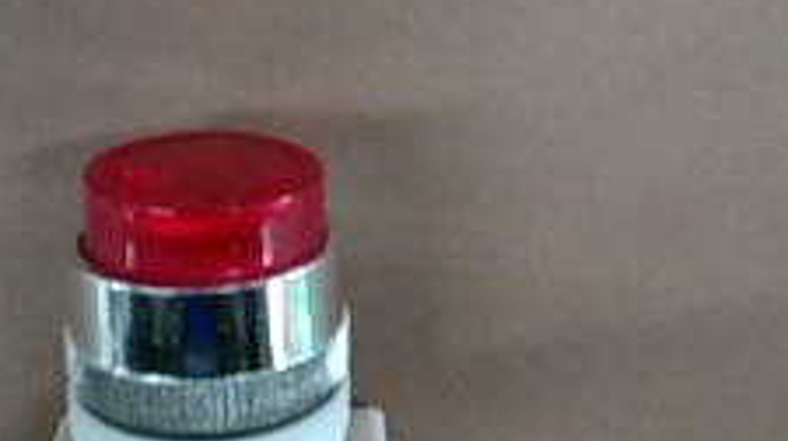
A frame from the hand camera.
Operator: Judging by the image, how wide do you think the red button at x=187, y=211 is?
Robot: 2.2 cm
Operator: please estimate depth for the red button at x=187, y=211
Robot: 12.4 cm
